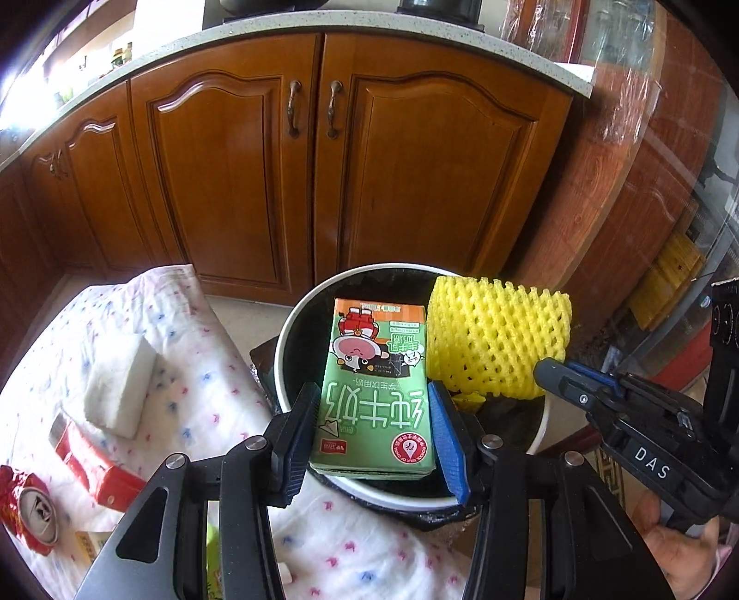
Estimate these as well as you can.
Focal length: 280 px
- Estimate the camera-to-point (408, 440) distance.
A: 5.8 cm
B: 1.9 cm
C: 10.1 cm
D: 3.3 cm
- C
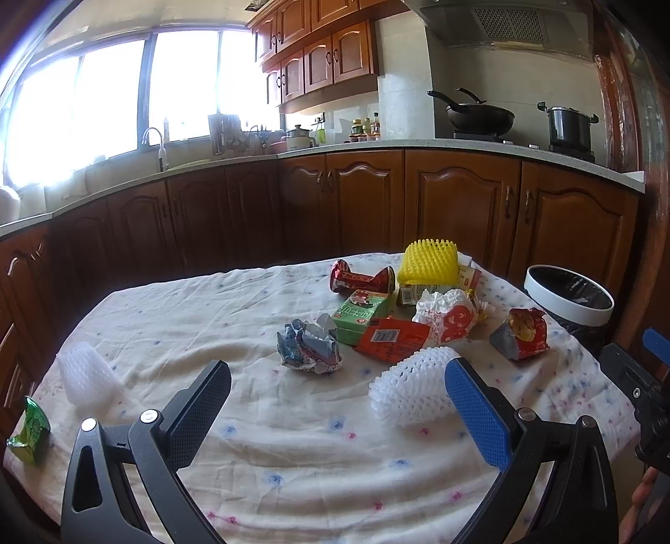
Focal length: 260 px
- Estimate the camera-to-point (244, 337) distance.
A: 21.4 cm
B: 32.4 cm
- B
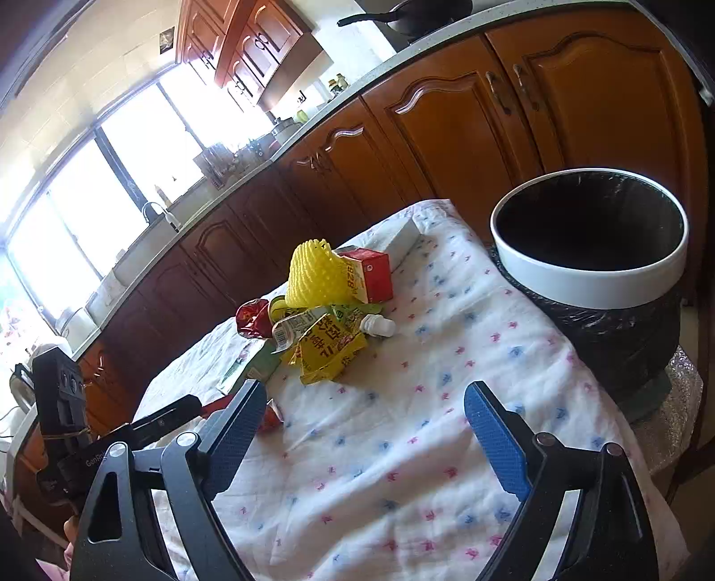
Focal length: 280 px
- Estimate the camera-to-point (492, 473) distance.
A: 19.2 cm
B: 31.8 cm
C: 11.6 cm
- C
